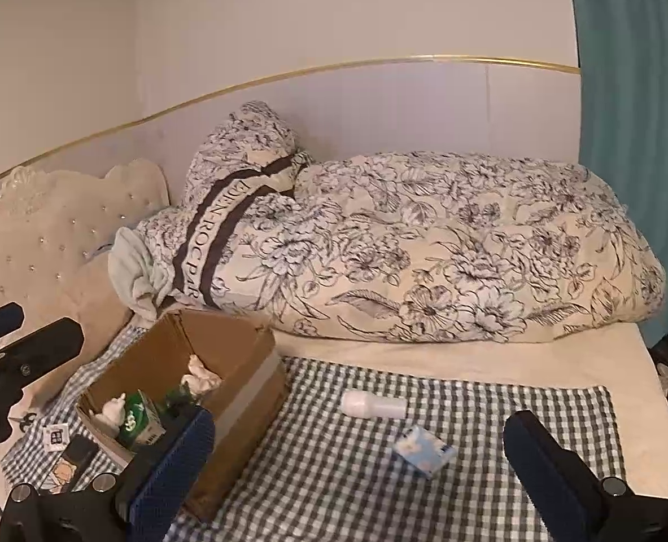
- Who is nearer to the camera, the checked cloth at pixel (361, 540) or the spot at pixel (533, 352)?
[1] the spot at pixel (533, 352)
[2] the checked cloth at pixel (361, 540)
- 2
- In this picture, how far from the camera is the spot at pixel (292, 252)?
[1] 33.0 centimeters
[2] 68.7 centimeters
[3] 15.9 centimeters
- 2
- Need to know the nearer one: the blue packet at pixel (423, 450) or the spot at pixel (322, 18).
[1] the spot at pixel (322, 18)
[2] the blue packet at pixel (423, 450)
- 2
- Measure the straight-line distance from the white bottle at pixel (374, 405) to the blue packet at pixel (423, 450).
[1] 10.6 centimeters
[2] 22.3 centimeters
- 1
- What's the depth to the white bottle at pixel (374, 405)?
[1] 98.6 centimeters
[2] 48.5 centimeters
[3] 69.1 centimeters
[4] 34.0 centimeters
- 2
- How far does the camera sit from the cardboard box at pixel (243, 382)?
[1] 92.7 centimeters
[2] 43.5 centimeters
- 2
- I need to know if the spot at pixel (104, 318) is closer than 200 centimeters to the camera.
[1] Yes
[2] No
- 1
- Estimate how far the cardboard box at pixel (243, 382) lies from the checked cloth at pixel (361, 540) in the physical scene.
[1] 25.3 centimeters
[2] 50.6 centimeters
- 1
